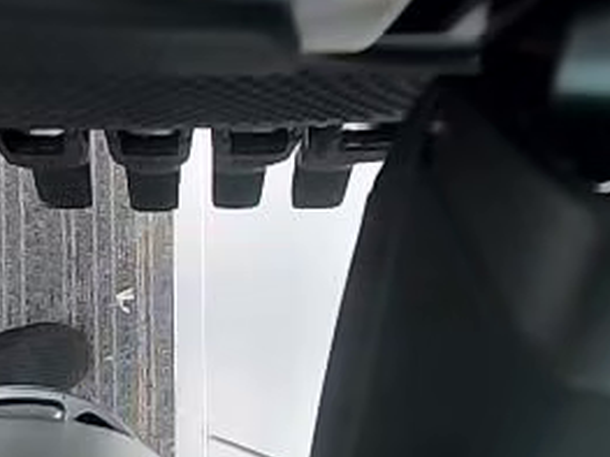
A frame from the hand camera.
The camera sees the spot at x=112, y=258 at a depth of sixty-one centimetres.
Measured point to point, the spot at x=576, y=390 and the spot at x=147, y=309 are sixty centimetres apart.
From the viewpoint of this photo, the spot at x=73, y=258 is sixty centimetres away.
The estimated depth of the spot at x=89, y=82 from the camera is seven centimetres.
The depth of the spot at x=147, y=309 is sixty-two centimetres.
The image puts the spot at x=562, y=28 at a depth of five centimetres.
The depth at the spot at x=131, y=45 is six centimetres.
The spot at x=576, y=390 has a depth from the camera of five centimetres.
